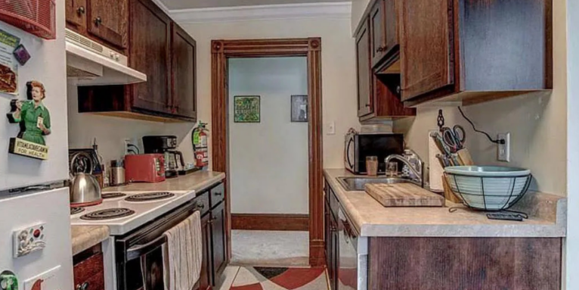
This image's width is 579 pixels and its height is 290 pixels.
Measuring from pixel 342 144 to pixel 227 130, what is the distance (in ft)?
3.53

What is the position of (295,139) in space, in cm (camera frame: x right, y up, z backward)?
(8, 7, -495)

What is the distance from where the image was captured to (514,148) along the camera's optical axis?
60.1 inches

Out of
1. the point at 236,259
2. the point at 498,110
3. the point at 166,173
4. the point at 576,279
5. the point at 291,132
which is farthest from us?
the point at 291,132

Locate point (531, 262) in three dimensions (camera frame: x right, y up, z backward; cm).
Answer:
(76, -37, -126)

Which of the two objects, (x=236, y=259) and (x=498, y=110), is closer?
(x=498, y=110)

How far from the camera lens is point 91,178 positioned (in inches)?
77.2

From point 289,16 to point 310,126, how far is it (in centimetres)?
103

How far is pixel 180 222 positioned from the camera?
6.74 ft

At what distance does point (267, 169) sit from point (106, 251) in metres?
3.56

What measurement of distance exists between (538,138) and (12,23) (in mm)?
1554

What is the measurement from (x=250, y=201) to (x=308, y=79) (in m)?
2.03

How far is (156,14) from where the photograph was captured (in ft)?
8.81

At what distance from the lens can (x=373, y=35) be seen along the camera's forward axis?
266cm

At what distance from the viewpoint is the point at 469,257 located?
50.1 inches

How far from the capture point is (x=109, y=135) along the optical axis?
272cm

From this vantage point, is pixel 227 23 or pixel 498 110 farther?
pixel 227 23

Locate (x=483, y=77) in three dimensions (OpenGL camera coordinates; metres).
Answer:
(0.64, 0.22, -1.32)

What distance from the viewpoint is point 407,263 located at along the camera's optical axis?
1.29m

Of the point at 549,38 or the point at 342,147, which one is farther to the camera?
the point at 342,147

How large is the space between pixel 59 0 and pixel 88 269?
843mm

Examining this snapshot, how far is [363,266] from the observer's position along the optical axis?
131 cm

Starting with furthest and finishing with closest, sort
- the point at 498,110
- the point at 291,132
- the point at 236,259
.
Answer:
1. the point at 291,132
2. the point at 236,259
3. the point at 498,110
